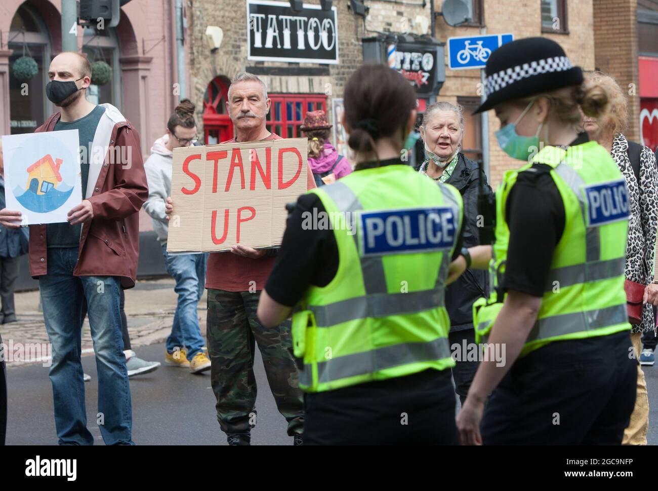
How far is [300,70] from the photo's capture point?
2042 centimetres

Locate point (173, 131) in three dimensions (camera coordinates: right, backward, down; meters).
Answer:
(-1.32, -8.84, -0.97)

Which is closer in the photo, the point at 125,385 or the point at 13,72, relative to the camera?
the point at 125,385

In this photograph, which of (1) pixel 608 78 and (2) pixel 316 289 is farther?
(1) pixel 608 78

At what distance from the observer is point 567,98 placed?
324cm

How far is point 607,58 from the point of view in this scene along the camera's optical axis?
29.7 meters

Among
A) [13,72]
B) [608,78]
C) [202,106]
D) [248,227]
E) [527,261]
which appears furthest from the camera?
[202,106]

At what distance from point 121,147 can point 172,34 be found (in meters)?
12.7

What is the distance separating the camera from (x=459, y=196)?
3328 millimetres

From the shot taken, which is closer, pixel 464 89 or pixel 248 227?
pixel 248 227

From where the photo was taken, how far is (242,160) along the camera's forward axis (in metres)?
5.39

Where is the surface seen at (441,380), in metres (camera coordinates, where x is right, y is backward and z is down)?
(0.34, -3.18, 0.41)

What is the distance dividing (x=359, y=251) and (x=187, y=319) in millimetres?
5955

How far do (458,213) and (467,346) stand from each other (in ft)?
7.54

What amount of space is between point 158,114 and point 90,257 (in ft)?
40.9

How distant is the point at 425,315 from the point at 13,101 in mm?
13692

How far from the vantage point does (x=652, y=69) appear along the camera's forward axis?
3000cm

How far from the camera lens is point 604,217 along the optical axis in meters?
3.17

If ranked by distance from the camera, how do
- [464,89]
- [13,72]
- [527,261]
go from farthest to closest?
1. [464,89]
2. [13,72]
3. [527,261]

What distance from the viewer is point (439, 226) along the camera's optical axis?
10.3 feet

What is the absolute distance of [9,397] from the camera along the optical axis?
26.1 feet

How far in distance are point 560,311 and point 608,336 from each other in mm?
189

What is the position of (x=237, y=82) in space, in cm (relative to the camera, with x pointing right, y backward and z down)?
(-48, -550, -86)
